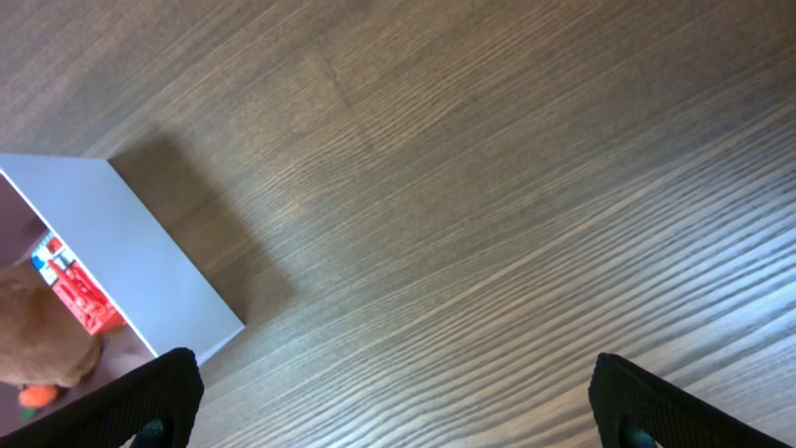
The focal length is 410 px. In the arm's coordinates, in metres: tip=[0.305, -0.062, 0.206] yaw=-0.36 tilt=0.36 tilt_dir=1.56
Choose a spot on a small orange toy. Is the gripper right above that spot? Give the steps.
Small orange toy: at (37, 396)
Spot straight below the gripper: (432, 242)
Offset right in the image ≈ -0.319 m
Offset up in the image ≈ -0.128 m
Image right, in the arm's axes = (cos(yaw), sin(yaw)) = (cos(-0.36), sin(-0.36)) = (0.936, -0.352)
Image up, in the arm's axes = (-sin(yaw), cos(yaw)) = (0.352, 0.936)
Move = offset right × image right + offset up × image up = -0.319 × (0.936, -0.352) + (-0.128) × (0.352, 0.936) = (-0.344, -0.008) m
Goal = tip + move = (0.305, -0.062) + (-0.344, -0.008) = (-0.039, -0.070) m
Length of the move = √((-0.344)² + (-0.008)²) = 0.344 m
Lined up (within 0.02 m)? 0.344 ≥ 0.02, so no
